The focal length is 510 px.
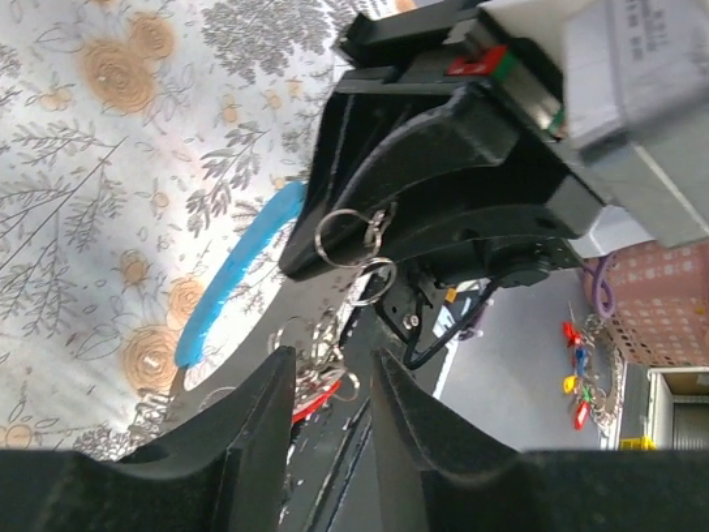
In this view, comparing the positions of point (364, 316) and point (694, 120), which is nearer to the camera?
point (694, 120)

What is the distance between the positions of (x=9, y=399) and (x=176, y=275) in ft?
0.36

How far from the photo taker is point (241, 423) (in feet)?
0.28

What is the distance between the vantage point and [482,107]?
13.0 cm

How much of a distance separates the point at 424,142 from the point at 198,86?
0.26m

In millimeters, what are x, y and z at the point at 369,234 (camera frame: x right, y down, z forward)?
(5, -12, 189)

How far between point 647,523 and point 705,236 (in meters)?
0.09

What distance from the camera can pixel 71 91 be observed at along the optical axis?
0.28 metres

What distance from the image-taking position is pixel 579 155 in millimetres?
91

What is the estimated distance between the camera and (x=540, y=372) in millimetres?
652

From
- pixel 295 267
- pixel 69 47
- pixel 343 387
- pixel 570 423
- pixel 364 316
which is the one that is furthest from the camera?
pixel 570 423

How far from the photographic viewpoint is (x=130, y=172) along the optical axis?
30.1cm

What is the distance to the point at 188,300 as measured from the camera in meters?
0.31

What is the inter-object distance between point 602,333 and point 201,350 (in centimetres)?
73.9

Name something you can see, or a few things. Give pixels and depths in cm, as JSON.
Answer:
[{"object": "fob", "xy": [235, 277], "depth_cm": 26.7}]

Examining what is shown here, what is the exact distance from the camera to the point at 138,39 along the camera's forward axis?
321 millimetres

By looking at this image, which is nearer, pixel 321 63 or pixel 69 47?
pixel 69 47

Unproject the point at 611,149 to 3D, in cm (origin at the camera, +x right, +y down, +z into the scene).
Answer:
(4.3, -2.0, 8.7)
